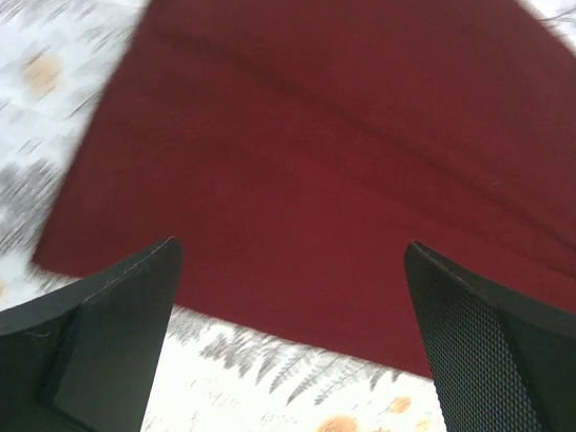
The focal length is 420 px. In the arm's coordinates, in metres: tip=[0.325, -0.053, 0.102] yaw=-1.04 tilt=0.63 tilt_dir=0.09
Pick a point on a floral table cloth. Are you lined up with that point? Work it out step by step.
Floral table cloth: at (54, 7)
Spot straight below the gripper: (244, 185)
Error right in the image ≈ -0.082 m
Error up in the image ≈ 0.088 m
Image right, in the arm's axes = (cos(yaw), sin(yaw)) = (cos(-1.04), sin(-1.04)) = (0.506, -0.862)
Image up, in the arm's axes = (-sin(yaw), cos(yaw)) = (0.862, 0.506)
Move = error right × image right + error up × image up = -0.082 × (0.506, -0.862) + 0.088 × (0.862, 0.506) = (0.034, 0.115) m
Goal = tip + move = (0.325, -0.053) + (0.034, 0.115) = (0.359, 0.062) m
Length of the move = √(0.034² + 0.115²) = 0.120 m
Lined up (within 0.02 m)? 0.120 ≥ 0.02, so no
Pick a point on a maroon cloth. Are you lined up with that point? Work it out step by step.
Maroon cloth: at (319, 106)
Spot straight below the gripper: (244, 185)
Error right in the image ≈ 0.042 m
Error up in the image ≈ 0.042 m
Image right, in the arm's axes = (cos(yaw), sin(yaw)) = (cos(-1.04), sin(-1.04)) = (0.506, -0.862)
Image up, in the arm's axes = (-sin(yaw), cos(yaw)) = (0.862, 0.506)
Move = error right × image right + error up × image up = 0.042 × (0.506, -0.862) + 0.042 × (0.862, 0.506) = (0.057, -0.015) m
Goal = tip + move = (0.325, -0.053) + (0.057, -0.015) = (0.382, -0.068) m
Length of the move = √(0.057² + (-0.015)²) = 0.059 m
Lined up (within 0.02 m)? 0.059 ≥ 0.02, so no
